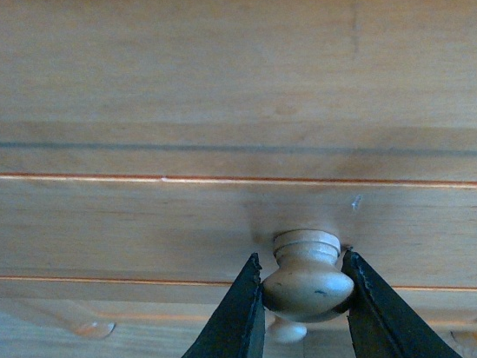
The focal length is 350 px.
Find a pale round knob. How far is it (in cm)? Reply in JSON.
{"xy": [308, 284], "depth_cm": 7.9}
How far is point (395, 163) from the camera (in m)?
0.064
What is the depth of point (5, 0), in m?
0.043
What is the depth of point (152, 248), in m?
0.099
